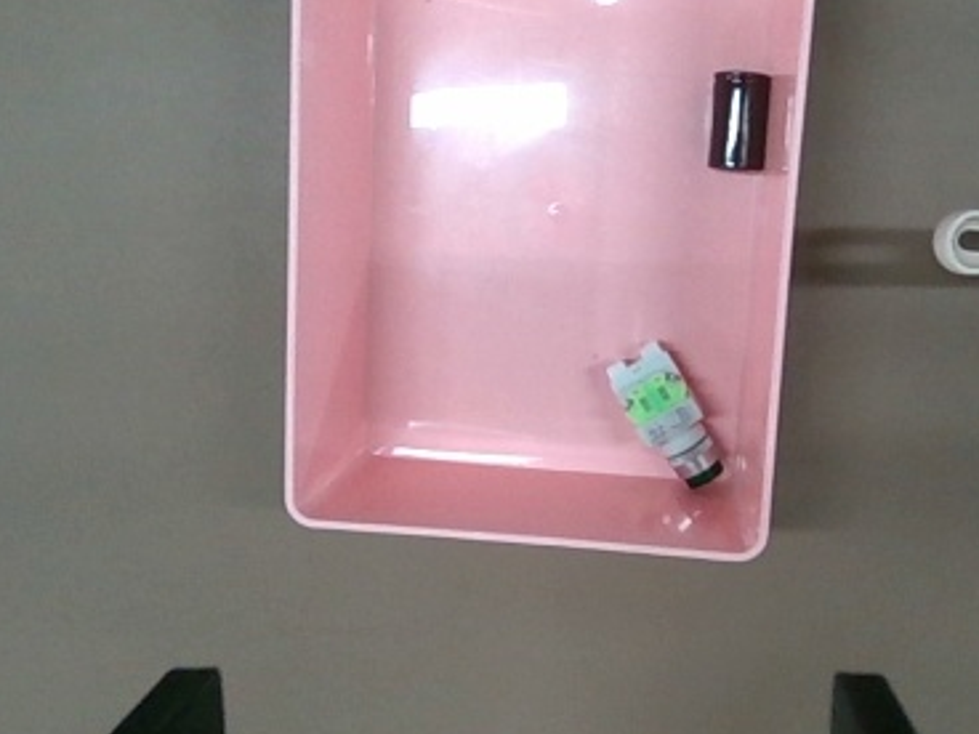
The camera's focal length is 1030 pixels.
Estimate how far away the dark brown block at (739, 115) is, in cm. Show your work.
Real size ≈ 5.1 cm
Opposite edges: (736, 172), (742, 73)
Size in the image = √((742 − 736)² + (172 − 73)²) = 99 px
Depth = focal length × real size / size in the image = 1030 × 5.1 / 99 = 53.1 cm
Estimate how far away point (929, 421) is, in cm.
58.9
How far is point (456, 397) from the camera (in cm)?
60.5
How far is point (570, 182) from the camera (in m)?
0.58
